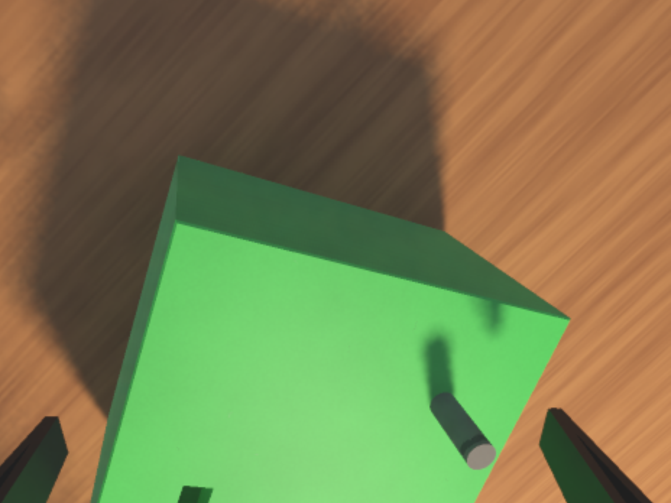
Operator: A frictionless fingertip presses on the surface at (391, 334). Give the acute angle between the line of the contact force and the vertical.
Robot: 0°
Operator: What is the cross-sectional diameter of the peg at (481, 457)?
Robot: 0.7 cm
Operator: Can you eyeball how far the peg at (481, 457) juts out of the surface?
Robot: 1.9 cm
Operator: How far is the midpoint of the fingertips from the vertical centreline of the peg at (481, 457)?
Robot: 3.8 cm
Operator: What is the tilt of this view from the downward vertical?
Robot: 27°
